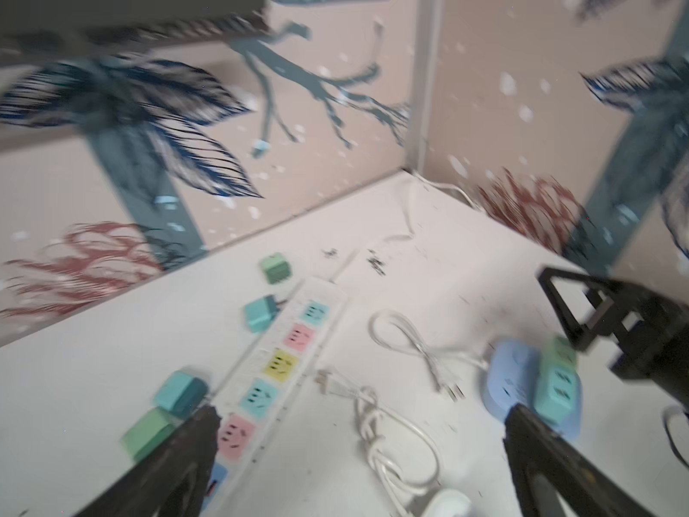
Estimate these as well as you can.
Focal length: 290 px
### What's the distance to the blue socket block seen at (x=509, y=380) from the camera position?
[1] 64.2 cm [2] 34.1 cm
[2]

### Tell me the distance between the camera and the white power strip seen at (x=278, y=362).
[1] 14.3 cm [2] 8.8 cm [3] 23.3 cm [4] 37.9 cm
[4]

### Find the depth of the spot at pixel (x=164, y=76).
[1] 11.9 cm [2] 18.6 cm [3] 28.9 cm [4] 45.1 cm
[4]

